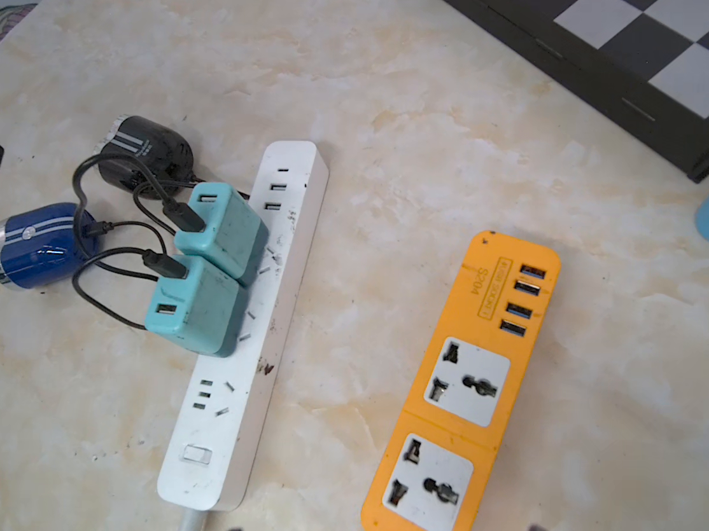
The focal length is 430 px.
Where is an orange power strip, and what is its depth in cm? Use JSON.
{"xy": [447, 420], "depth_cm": 20.7}
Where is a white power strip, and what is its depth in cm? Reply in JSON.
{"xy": [243, 375], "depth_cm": 24.4}
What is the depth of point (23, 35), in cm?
47.0
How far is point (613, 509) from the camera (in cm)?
20.6
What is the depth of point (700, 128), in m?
0.232
